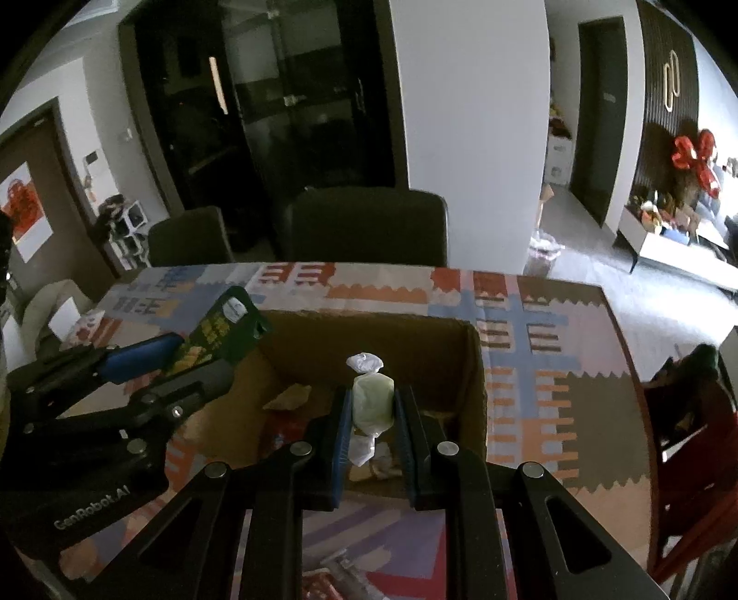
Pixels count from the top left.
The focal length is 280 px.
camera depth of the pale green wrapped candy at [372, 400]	12 centimeters
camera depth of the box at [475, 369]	21 centimeters
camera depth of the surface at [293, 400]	32 centimeters
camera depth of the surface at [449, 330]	24 centimeters
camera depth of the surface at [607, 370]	32 centimeters
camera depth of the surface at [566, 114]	204 centimeters
